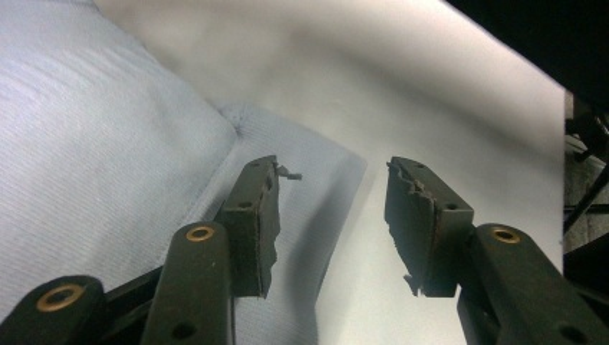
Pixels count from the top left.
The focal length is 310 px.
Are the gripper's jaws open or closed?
Open, with a gap between them
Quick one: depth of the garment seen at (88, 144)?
It's roughly 129 mm from the lens.
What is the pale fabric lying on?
The pale fabric is lying on a smooth white surface.
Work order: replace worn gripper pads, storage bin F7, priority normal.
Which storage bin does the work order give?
The work order gives storage bin F7.
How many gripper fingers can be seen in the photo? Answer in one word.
Two
